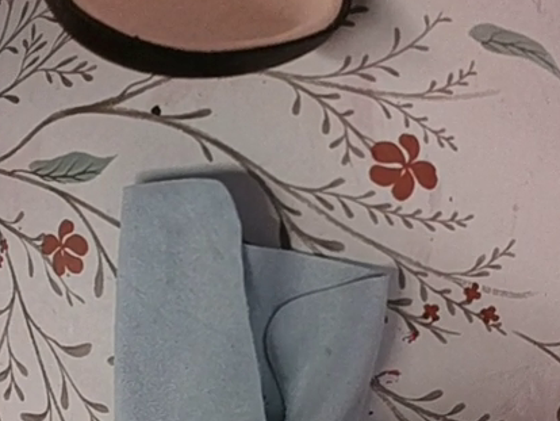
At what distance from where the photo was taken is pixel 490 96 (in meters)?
0.092

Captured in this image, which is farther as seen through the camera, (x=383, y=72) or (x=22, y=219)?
(x=22, y=219)

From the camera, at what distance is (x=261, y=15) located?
78 mm

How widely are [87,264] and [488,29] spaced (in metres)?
0.113

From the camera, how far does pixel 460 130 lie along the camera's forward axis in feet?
0.306

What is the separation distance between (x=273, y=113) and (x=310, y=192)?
0.065ft

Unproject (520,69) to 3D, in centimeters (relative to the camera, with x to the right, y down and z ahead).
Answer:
(5.3, -3.2, 9.0)

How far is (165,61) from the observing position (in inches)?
2.54

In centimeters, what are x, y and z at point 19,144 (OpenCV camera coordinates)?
(-7.5, -2.0, 11.9)

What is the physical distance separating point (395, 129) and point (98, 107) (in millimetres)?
74

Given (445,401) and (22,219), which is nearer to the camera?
(445,401)

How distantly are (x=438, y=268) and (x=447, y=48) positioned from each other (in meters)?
0.049

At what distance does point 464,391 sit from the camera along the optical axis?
0.302 feet

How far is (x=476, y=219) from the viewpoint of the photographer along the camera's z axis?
0.092 meters

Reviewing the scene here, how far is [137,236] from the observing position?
0.351ft

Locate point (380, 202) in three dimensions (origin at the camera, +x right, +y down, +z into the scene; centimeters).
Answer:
(2.1, -0.2, 9.7)

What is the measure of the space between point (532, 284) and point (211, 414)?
0.262 ft

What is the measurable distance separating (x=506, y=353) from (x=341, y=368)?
1.47 inches

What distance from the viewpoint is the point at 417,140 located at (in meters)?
0.095

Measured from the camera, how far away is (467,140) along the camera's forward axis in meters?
0.093

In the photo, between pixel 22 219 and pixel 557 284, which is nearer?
pixel 557 284
